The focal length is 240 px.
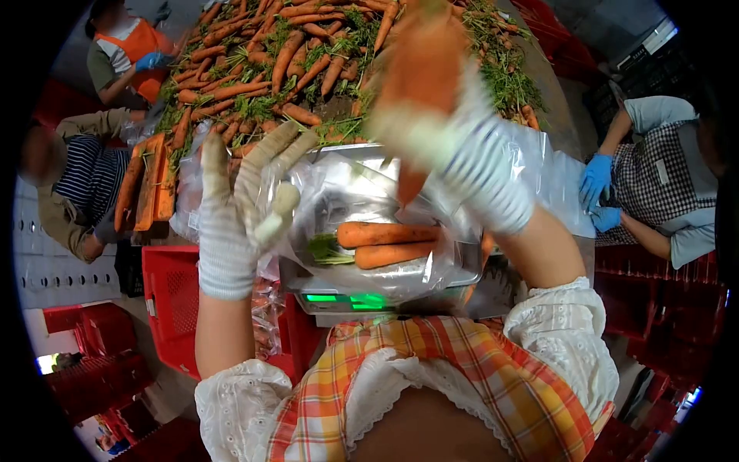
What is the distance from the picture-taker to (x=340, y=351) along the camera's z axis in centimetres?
26.1

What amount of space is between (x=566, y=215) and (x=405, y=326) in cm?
53.4

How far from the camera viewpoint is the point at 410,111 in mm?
106

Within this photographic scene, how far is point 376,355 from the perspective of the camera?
0.227 metres

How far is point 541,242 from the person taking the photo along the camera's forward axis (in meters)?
0.183

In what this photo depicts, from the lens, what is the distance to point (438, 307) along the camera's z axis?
443mm

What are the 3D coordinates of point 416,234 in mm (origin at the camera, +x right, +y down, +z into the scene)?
(62, 6, 354)

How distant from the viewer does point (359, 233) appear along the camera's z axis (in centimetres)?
35.2

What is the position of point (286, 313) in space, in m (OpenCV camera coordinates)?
(-0.199, 0.187, 0.480)

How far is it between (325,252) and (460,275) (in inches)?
8.72

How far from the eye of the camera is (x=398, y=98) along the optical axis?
0.107 metres

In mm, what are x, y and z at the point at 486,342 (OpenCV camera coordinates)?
(124, 125, 220)

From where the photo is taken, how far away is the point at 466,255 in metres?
0.381

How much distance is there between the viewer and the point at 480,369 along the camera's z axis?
0.190 m
